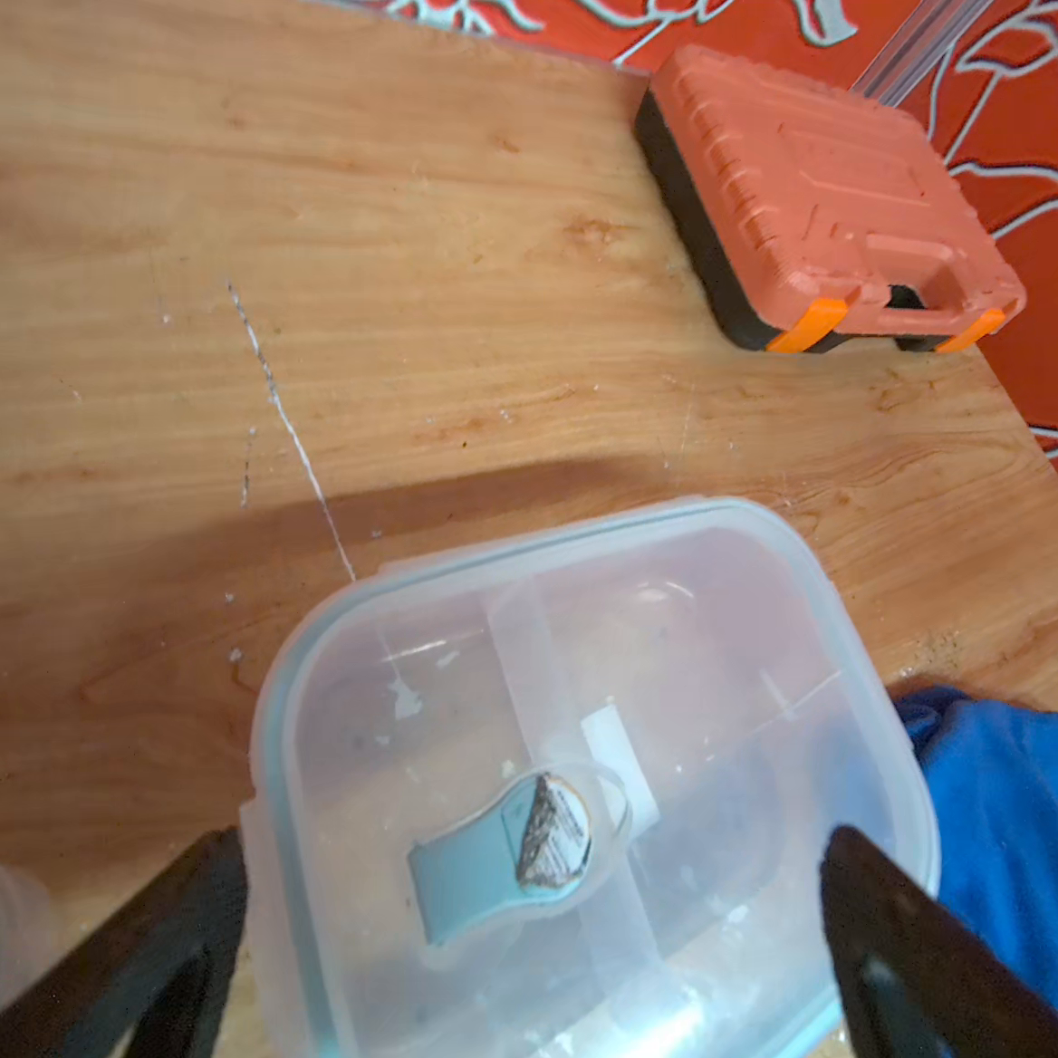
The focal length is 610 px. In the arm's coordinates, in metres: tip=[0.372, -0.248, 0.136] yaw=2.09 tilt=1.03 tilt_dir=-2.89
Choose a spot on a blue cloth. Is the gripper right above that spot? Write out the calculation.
Blue cloth: at (1049, 885)
Going straight down, the gripper lands at: (374, 866)
Error right in the image ~ 0.275 m
Error up in the image ~ -0.008 m
Image right, in the arm's axes = (cos(yaw), sin(yaw)) = (cos(2.09), sin(2.09)) = (-0.496, 0.868)
Image up, in the arm's axes = (-sin(yaw), cos(yaw)) = (-0.868, -0.496)
Move = error right * image right + error up * image up = 0.275 * (-0.496, 0.868) + (-0.008) * (-0.868, -0.496) = (-0.129, 0.243) m
New position = tip + move = (0.372, -0.248) + (-0.129, 0.243) = (0.243, -0.005) m
Length of the move = sqrt((-0.129)**2 + 0.243**2) = 0.275 m
Lined up (within 0.02 m)? 0.275 >= 0.02, so no
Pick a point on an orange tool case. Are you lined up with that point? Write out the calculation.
Orange tool case: at (837, 240)
Going straight down, the gripper lands at: (374, 866)
Error right in the image ~ 0.226 m
Error up in the image ~ 0.305 m
Image right, in the arm's axes = (cos(yaw), sin(yaw)) = (cos(2.09), sin(2.09)) = (-0.496, 0.868)
Image up, in the arm's axes = (-sin(yaw), cos(yaw)) = (-0.868, -0.496)
Move = error right * image right + error up * image up = 0.226 * (-0.496, 0.868) + 0.305 * (-0.868, -0.496) = (-0.377, 0.045) m
New position = tip + move = (0.372, -0.248) + (-0.377, 0.045) = (-0.005, -0.203) m
Length of the move = sqrt((-0.377)**2 + 0.045**2) = 0.380 m
Lined up (within 0.02 m)? 0.380 >= 0.02, so no
